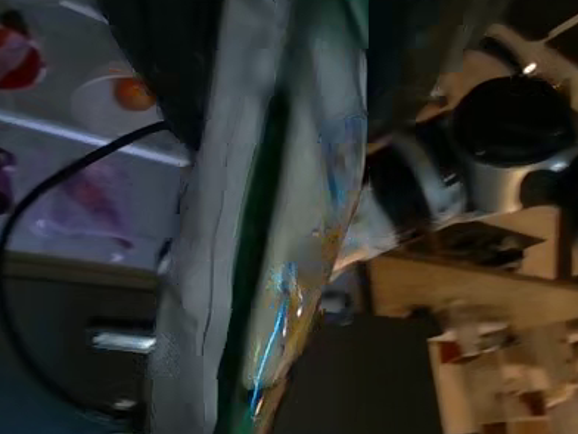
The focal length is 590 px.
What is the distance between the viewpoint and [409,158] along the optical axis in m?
0.395

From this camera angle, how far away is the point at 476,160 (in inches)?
14.75

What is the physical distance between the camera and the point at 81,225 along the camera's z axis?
2.082ft

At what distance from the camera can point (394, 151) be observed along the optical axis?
0.400 m

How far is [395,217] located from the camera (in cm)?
39.7

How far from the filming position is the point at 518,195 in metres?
0.383

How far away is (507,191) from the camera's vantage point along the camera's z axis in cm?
38.2

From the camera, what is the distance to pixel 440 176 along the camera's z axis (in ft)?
1.282

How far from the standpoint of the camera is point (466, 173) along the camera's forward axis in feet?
1.268

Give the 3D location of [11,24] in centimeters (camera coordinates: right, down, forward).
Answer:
(-31.0, -21.5, 62.2)
